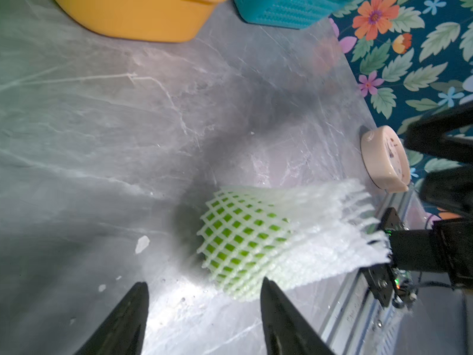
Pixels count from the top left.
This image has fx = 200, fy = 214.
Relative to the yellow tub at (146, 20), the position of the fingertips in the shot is lower.
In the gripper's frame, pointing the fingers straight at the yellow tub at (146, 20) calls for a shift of 5 cm to the left and 12 cm up.
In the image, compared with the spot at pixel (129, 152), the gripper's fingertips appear lower.
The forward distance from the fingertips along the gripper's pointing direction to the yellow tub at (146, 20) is 14 cm.
